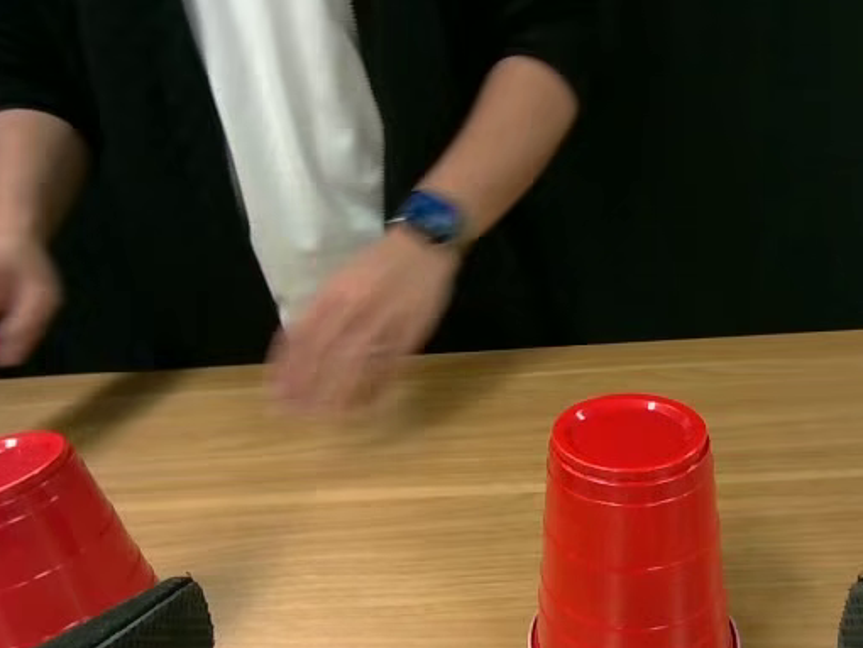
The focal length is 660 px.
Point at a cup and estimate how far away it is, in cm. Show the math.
Location: (632, 638)
Edges: (542, 575), (719, 549)
Apparent size = sqrt((719 - 542)^2 + (575 - 549)^2) = 179 px
Real size ≈ 7.3 cm
Depth = focal length * real size / apparent size = 660 * 7.3 / 179 = 26.9 cm
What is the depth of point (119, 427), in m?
0.565
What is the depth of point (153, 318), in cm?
69.7
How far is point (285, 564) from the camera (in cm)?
38.2
